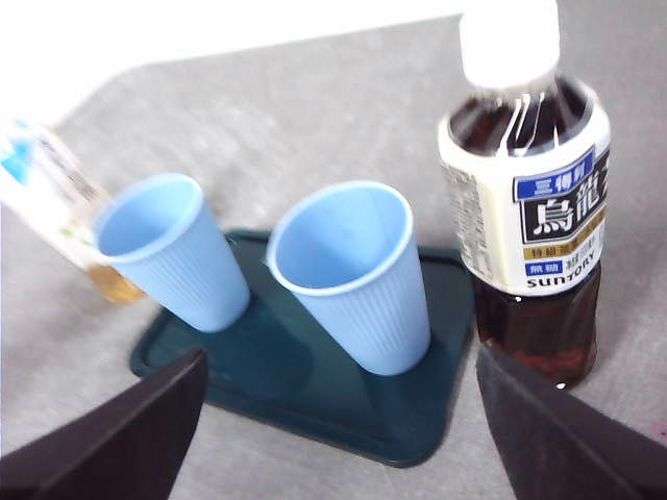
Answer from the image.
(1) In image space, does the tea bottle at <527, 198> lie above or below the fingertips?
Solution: In the photo, the tea bottle at <527, 198> is above the fingertips.
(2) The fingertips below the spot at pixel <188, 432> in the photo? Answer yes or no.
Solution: No.
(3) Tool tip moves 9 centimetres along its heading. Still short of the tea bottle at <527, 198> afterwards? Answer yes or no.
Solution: No.
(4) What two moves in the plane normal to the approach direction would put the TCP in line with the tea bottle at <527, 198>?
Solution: Translate 6.6 centimetres to the right and 2.8 centimetres up.
